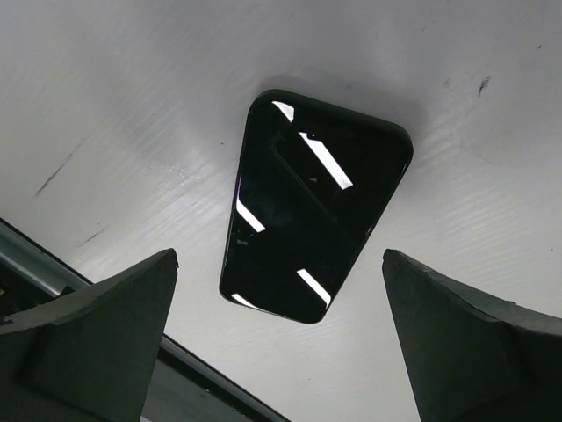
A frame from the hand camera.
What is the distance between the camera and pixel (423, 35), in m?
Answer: 0.123 m.
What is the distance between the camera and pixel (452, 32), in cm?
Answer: 12.1 cm.
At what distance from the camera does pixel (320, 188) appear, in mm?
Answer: 164 mm.
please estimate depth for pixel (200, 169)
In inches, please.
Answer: 7.0 in.
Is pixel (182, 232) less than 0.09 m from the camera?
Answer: No.
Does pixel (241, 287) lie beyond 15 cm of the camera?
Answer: Yes.
